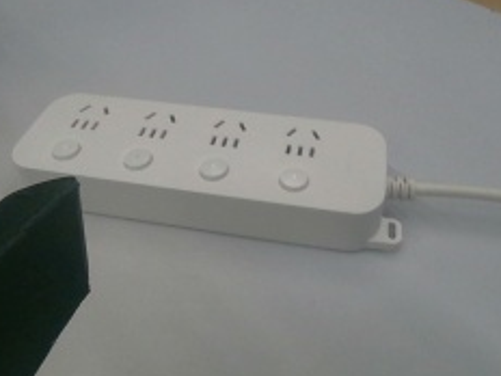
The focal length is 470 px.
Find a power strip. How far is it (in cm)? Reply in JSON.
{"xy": [245, 173], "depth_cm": 24.4}
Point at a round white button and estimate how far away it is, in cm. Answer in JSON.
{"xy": [292, 180], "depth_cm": 23.8}
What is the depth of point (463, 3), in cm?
44.3
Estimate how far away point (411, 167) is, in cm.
29.2
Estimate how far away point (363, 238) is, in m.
0.239
